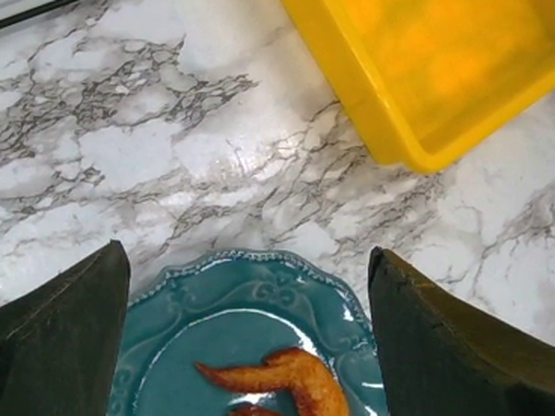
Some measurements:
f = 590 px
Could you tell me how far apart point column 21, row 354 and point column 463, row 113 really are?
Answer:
I'd say 42.0 cm.
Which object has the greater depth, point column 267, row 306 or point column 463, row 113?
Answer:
Point column 463, row 113 sits farther back.
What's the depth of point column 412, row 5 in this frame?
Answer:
The camera is 46.2 cm from point column 412, row 5.
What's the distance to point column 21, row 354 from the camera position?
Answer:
Roughly 8.8 cm.
